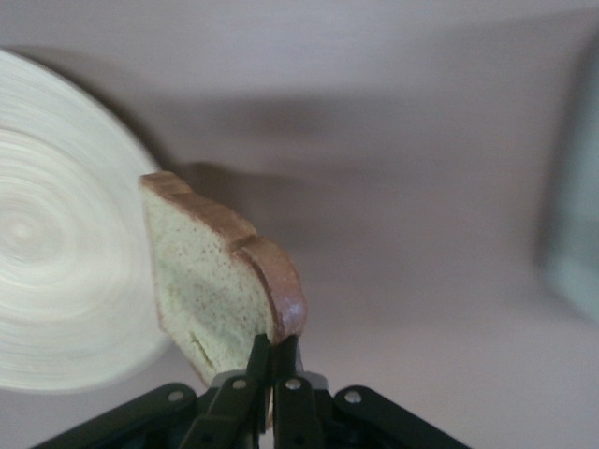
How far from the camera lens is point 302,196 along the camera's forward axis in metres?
0.315

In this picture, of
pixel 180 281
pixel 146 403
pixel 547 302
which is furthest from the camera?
pixel 547 302

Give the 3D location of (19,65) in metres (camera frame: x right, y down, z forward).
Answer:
(-0.187, -0.106, 0.237)

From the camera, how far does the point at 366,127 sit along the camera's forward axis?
29.3cm

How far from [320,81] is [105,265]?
0.244 metres

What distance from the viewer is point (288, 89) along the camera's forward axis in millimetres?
280

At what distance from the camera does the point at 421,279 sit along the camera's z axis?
35.2 cm

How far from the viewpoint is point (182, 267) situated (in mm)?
192

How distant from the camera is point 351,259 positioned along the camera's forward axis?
0.341 metres

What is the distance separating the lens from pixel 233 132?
0.958 feet

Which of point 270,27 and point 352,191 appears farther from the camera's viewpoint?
point 352,191

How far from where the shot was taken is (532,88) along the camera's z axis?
283 mm

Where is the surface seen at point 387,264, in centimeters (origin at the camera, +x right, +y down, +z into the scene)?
(8.1, 3.6, 34.4)

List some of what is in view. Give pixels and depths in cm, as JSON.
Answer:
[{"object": "slice", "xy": [211, 282], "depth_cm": 17.4}, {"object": "plate", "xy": [56, 271], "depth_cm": 32.7}]

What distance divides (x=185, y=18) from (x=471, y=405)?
489mm

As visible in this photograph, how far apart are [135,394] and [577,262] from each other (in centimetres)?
46.2

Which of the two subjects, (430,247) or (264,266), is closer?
(264,266)

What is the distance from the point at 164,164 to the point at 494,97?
0.896 feet
